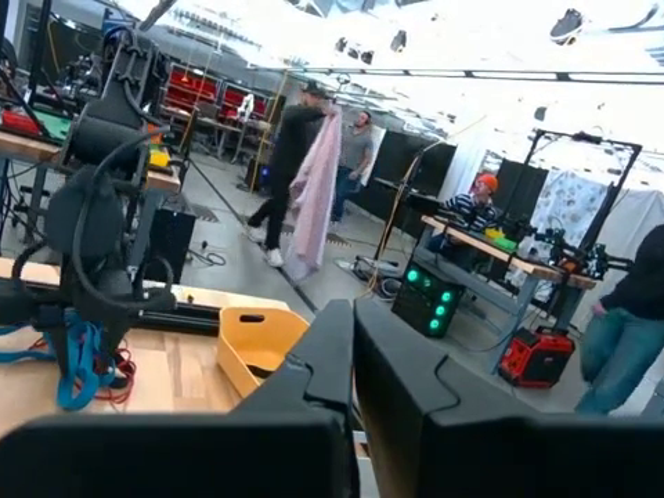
Prompt: I need the depth offset of pixel (404, 64) relative to pixel (426, 205), please.
Response: ~1.42 m

Prompt: I need the depth offset of pixel (281, 86) relative to pixel (98, 244), please.
Response: ~4.84 m

Prompt: I need the depth offset of pixel (260, 38) relative to pixel (577, 379), please.
Response: ~1.34 m

Prompt: If I drew a straight line from pixel (577, 379) to pixel (404, 64), how long would it be?
Response: ~3.78 m

Prompt: is pixel (599, 266) closer than 2 m to the camera
Yes or no?
Response: no

